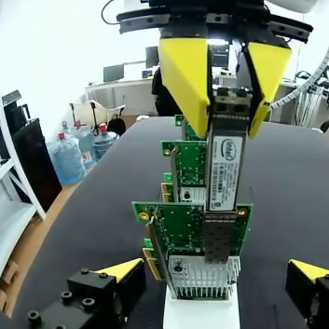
Input: At what distance from the camera does the silver optical module located at column 225, row 162 appear in centimeters? Answer in a sentence.
Output: The range from the camera to the silver optical module located at column 225, row 162 is 8 cm.
Input: Range to the spot at column 317, row 51 in centimeters? Answer in a sentence.
Output: From where the picture was taken, the spot at column 317, row 51 is about 193 cm away.
Input: Does the spot at column 164, row 317 fall at a range of less than 10 cm from the camera? Return a boolean.
Output: False
Input: Length of the straight line joining the silver optical module located at column 225, row 162 and the spot at column 129, row 67 in centimeters? Answer in a sentence.
Output: The segment joining the silver optical module located at column 225, row 162 and the spot at column 129, row 67 has a length of 332 cm.
Input: How far from the spot at column 164, row 317 is the spot at column 317, row 51 in centimeters? Answer in a sentence.
Output: The estimated distance from the spot at column 164, row 317 to the spot at column 317, row 51 is 340 cm.
Input: Estimate how far from the lens the spot at column 262, row 310 is. Measure in centimeters. Answer in a sentence.
Output: The spot at column 262, row 310 lies at roughly 15 cm from the camera.
Input: Has the spot at column 291, row 72 got more than 140 cm of space between it and the camera? Return a boolean.
Output: True
Input: Range to the spot at column 101, row 80 in centimeters? Answer in a sentence.
Output: In camera coordinates, the spot at column 101, row 80 has a depth of 273 cm.
